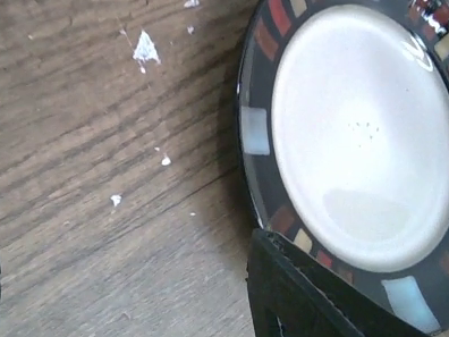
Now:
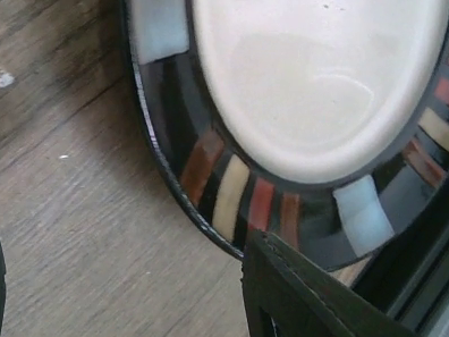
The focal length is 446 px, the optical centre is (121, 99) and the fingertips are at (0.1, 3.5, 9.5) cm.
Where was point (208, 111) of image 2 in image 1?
[284, 196]
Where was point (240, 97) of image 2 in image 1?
[304, 193]
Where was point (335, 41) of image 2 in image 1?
[369, 171]
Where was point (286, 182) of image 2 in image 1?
[341, 261]
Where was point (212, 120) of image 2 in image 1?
[286, 202]
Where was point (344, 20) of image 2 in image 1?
[374, 157]
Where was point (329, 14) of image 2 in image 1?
[363, 151]
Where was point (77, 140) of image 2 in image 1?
[201, 205]
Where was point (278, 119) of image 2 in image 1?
[332, 216]
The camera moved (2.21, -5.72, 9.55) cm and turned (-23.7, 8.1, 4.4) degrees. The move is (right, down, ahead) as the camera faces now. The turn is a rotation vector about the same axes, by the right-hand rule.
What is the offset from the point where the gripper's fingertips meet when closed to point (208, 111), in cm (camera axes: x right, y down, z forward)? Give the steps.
Match in image 1: (284, 196)
Lens distortion: small
Without the rotation = (284, 196) rotated by (23.7, -8.1, -4.4) degrees = (215, -1)
Shift in y = -1 - 111 = -112 px
Pixels from centre = -1 - 99 = -100 px
Depth = (focal length × move down - pixels from centre × move ahead) / shift = (446 × (-5.72) - (-100) × 9.55) / (-112) = (-2551.12 - (-955)) / (-112) = -1596.12 / (-112) = 14.3 cm
Right of the camera = (x - centre x) × depth / focal length = (208 - 121) × 14.3 / 446 = 2.8 cm
Down from the camera = (y - centre y) × depth / focal length = (111 - 99) × 14.3 / 446 = 0.4 cm
Offset = (right, down, depth) - fingertips = (2.8, 0.4, 14.3) - (0.1, 3.5, 9.5) = (2.7, -3.1, 4.8) cm
Between the fingers? no
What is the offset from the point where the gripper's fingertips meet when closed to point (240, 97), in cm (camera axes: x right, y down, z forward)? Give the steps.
Match in image 1: (304, 193)
Lens distortion: small
Without the rotation = (304, 193) rotated by (23.7, -8.1, -4.4) degrees = (233, -6)
Shift in y = -6 - 97 = -103 px
Pixels from centre = -6 - 99 = -105 px
Depth = (focal length × move down - pixels from centre × move ahead) / shift = (446 × (-5.72) - (-105) × 9.55) / (-103) = (-2551.12 - (-1002.75)) / (-103) = -1548.37 / (-103) = 15.0 cm
Right of the camera = (x - centre x) × depth / focal length = (240 - 121) × 15.0 / 446 = 4.0 cm
Down from the camera = (y - centre y) × depth / focal length = (97 - 99) × 15.0 / 446 = -0.1 cm
Offset = (right, down, depth) - fingertips = (4.0, -0.1, 15.0) - (0.1, 3.5, 9.5) = (3.9, -3.6, 5.5) cm
Between the fingers? no
